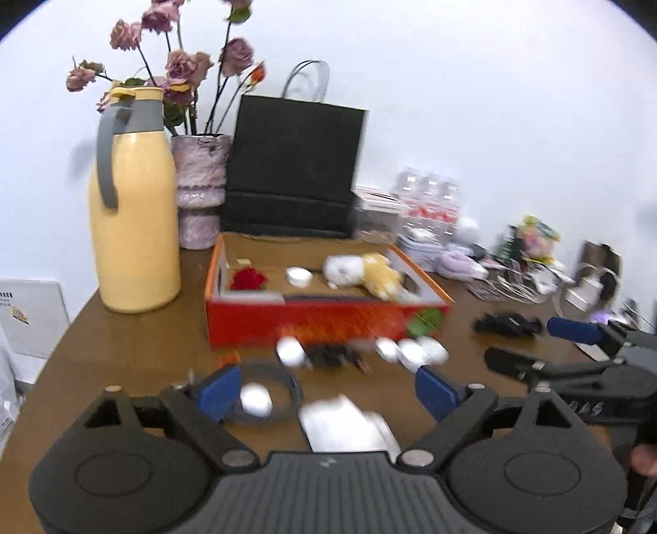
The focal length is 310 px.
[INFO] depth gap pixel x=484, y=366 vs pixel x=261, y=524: 0.357 m
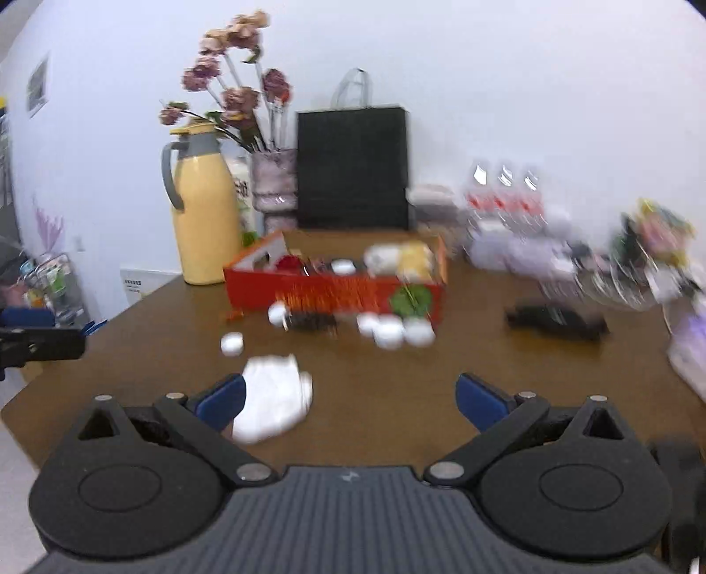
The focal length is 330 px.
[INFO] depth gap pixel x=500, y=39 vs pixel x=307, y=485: 0.464 m
